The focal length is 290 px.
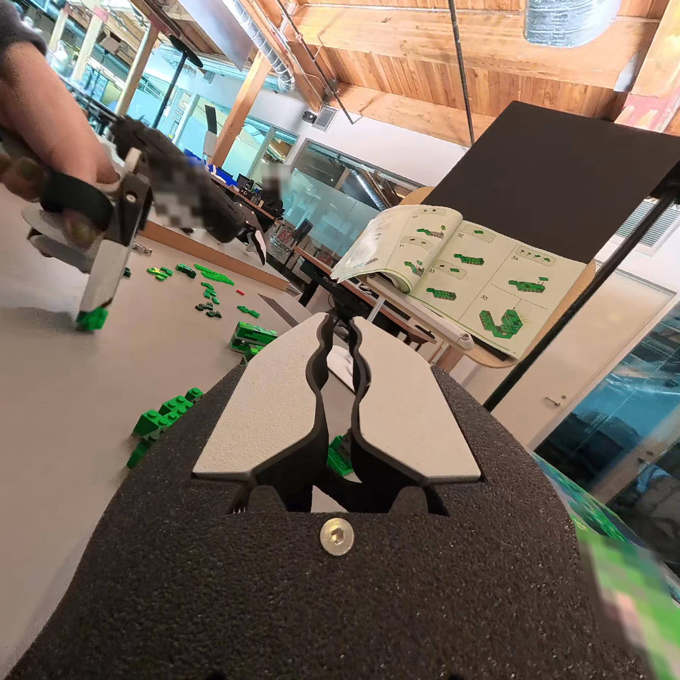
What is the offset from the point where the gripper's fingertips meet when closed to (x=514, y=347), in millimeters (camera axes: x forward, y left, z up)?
(257, -245, -20)

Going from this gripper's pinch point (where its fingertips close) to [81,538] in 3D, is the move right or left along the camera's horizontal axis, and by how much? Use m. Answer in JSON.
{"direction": "left", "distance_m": 0.108}

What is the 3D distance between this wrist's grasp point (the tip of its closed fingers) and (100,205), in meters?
0.206

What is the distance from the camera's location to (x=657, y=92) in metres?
1.888

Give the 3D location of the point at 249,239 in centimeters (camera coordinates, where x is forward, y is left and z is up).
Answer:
(78.5, 25.0, 27.5)

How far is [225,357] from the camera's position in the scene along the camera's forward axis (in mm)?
311

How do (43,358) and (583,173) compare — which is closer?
(43,358)

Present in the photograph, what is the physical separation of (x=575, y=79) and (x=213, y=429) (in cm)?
362.7

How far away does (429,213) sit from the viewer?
1.610 feet

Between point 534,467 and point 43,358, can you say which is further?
point 43,358

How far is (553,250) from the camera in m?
0.434

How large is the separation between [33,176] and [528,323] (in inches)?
21.15

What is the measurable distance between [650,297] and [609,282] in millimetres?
352

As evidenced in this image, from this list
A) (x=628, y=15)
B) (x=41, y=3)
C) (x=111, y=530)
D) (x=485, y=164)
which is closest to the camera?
(x=111, y=530)

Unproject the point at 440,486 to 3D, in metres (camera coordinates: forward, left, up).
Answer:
(0.062, -0.022, -0.031)

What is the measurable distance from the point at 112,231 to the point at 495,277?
0.474 metres

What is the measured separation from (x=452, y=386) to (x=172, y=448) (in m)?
0.078

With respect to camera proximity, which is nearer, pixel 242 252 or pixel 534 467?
pixel 534 467

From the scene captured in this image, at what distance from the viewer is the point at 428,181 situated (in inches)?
160.85

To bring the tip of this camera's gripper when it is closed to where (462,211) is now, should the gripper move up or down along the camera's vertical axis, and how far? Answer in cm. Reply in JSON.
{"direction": "up", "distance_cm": 21.8}

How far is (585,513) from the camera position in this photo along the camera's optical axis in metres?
0.309

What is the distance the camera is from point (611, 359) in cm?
295.3

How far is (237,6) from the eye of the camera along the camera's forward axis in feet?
11.530

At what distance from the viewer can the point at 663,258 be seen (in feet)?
9.109

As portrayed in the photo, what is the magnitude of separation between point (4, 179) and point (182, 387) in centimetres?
18.9

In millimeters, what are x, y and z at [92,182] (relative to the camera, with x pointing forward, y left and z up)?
(218, 189, 120)

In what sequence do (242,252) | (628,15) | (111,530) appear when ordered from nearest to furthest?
(111,530) → (242,252) → (628,15)
